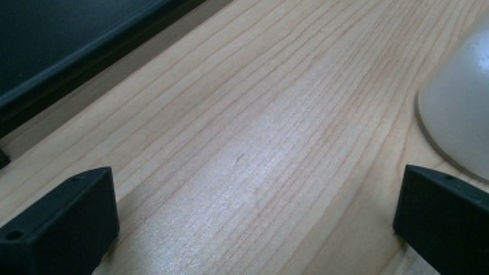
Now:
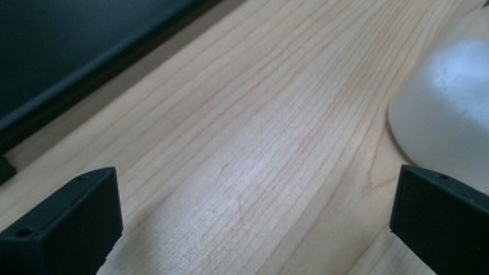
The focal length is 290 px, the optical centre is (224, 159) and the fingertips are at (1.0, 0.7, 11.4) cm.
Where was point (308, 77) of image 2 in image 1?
[329, 63]
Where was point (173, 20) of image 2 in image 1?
out of view
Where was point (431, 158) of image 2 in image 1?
[467, 152]
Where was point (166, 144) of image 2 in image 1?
[175, 132]
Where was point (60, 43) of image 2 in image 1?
[59, 20]
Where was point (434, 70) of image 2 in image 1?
[481, 51]
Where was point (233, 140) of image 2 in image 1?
[248, 128]
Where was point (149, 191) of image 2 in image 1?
[156, 184]
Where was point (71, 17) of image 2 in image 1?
out of view
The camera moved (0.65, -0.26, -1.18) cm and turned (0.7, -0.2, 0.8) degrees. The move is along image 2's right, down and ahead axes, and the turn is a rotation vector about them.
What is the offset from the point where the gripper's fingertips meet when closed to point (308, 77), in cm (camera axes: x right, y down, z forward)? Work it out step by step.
In image 1: (329, 63)
Lens distortion: small
Corrected for the turn = (329, 63) rotated by (-0.7, 0.2, -0.8) degrees = (328, 65)
Disparity in x = 328 - 308 = 20 px
Pixels from centre = 328 - 224 = 104 px
Depth = (focal length · move right - pixels from centre · move ahead) / disparity = (290 · 0.65 - 104 · (-1.18)) / 20 = (188.5 - (-122.72)) / 20 = 311.22 / 20 = 15.6 cm
Right of the camera = (x - centre x) · depth / focal length = (308 - 224) · 15.6 / 290 = 4.5 cm
Down from the camera = (y - centre y) · depth / focal length = (77 - 159) · 15.6 / 290 = -4.4 cm
Offset = (right, down, depth) - fingertips = (4.5, -4.4, 15.6) - (1.0, 0.7, 11.4) = (3.5, -5.1, 4.2) cm
Would the fingertips close on that exact spot? no
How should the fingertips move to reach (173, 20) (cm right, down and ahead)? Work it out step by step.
In image 1: out of view, so can't triangulate
Estimated depth ≈ 16.1 cm
Right of the camera = (x - centre x) · depth / focal length = (173 - 224) · 16.1 / 290 = -2.8 cm
Down from the camera = (y - centre y) · depth / focal length = (20 - 159) · 16.1 / 290 = -7.7 cm
Offset = (right, down, depth) - fingertips = (-2.8, -7.7, 16.1) - (1.0, 0.7, 11.4) = (-3.8, -8.4, 4.7) cm
Would the fingertips close on that exact spot? no
